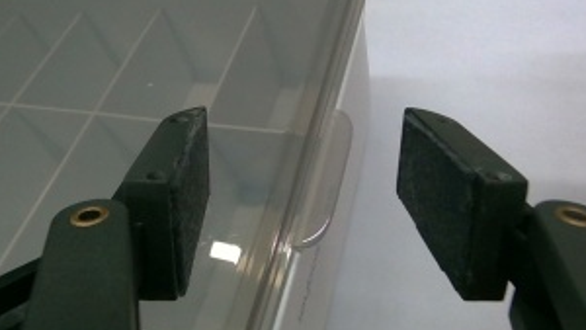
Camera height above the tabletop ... 7.3 inches
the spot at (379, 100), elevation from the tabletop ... 0.0 inches
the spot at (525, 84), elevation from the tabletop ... 0.0 inches
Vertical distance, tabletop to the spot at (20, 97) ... 2.3 inches
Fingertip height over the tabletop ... 3.8 inches
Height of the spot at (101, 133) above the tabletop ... 2.2 inches
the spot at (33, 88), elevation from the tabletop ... 2.3 inches
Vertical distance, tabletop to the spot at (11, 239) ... 2.3 inches
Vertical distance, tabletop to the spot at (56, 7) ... 2.6 inches
